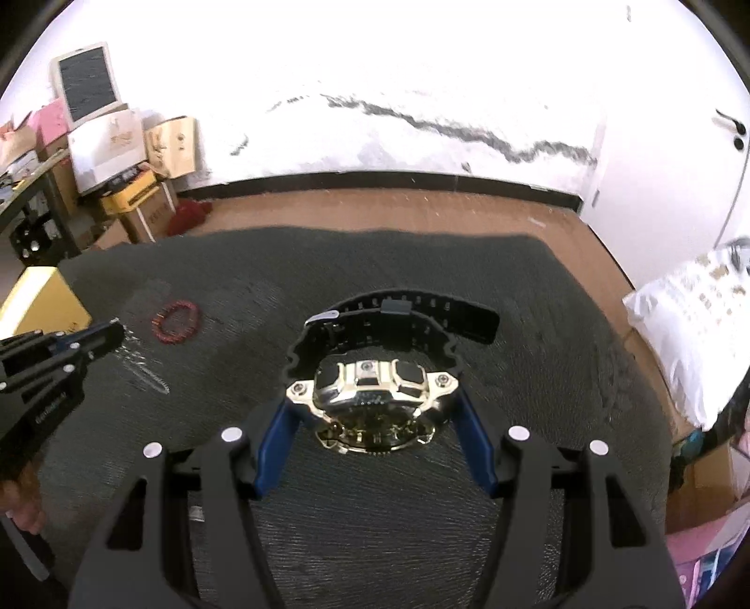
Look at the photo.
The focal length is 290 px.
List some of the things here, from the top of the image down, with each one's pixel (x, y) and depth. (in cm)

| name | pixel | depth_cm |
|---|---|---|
| brown cardboard box | [170, 144] | 103.7 |
| red cloth | [190, 214] | 123.1 |
| brown cardboard box | [148, 220] | 107.4 |
| red bead bracelet | [164, 337] | 25.3 |

